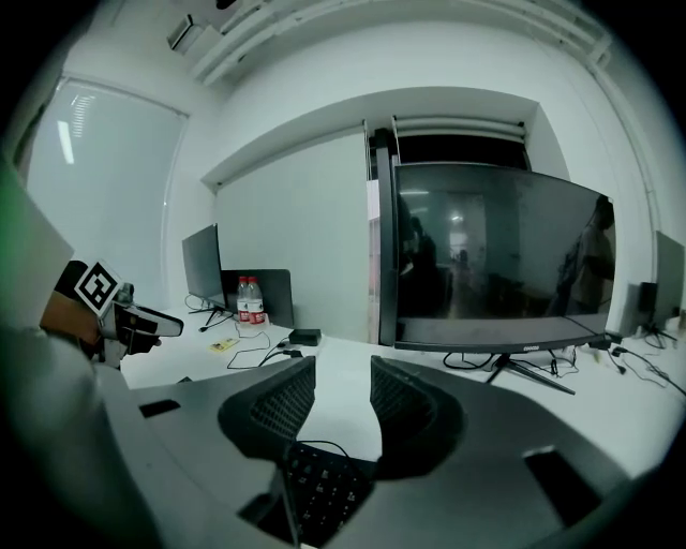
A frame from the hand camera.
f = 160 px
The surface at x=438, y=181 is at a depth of 23.8 centimeters.
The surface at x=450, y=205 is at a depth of 23.8 centimeters.
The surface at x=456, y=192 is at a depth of 23.0 centimeters.
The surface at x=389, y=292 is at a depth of 44.4 centimeters.
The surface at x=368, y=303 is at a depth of 70.4 centimeters.
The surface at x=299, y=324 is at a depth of 85.0 centimeters.
